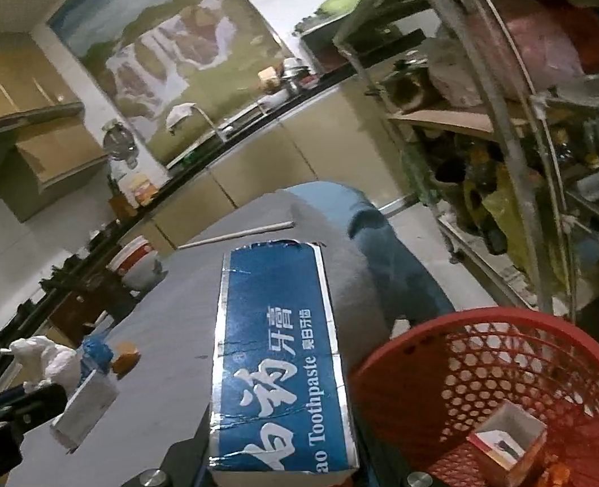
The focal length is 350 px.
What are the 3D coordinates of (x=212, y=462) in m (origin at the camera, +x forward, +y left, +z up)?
(0.073, 0.022, -0.055)

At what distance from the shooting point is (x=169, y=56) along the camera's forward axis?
1.920 metres

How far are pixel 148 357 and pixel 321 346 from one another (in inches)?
15.97

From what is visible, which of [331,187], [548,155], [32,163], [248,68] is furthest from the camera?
[248,68]

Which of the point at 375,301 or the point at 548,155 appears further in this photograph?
the point at 548,155

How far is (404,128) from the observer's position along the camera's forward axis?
60.71 inches

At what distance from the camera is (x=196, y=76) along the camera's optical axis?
1.984 m

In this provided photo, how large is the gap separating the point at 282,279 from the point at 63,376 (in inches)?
5.16

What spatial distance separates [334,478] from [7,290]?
183.8 cm

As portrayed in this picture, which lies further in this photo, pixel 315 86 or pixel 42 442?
pixel 315 86

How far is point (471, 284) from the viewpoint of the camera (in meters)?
1.028

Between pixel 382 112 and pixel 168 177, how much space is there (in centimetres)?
164.1

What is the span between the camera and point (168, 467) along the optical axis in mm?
73

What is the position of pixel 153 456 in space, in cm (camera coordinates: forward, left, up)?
(23.3, 12.4, -17.4)

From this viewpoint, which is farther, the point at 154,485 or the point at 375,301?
the point at 375,301

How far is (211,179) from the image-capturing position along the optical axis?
1688mm

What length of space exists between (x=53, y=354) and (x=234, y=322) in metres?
0.121

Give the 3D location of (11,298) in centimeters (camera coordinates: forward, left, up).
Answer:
(124.0, 139.3, -17.6)

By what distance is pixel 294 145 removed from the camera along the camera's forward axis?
5.329 ft

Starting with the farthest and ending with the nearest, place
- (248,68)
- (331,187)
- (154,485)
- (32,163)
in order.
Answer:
(248,68)
(32,163)
(331,187)
(154,485)

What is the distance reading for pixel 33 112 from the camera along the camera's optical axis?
1398mm

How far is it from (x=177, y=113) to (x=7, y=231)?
1167 millimetres

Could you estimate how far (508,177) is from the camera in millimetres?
593
